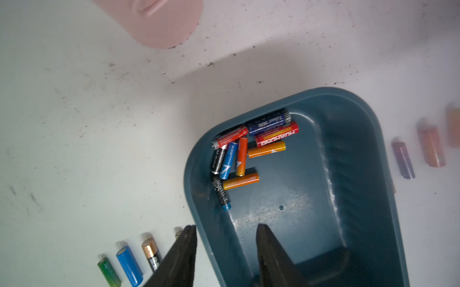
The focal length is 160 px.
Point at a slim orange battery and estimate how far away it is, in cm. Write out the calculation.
Location: (243, 140)
Edge pixels: (239, 176), (243, 136)
Apparent span = √((243 - 239)² + (176 - 136)²) = 40 px
Real span ≈ 4.3 cm
Depth = focal length · real span / apparent span = 160 · 4.3 / 40 = 17.2 cm
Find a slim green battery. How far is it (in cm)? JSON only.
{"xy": [107, 270], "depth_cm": 21.0}
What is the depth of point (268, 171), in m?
0.20
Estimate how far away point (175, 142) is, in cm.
19.2
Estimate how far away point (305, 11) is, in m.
0.17
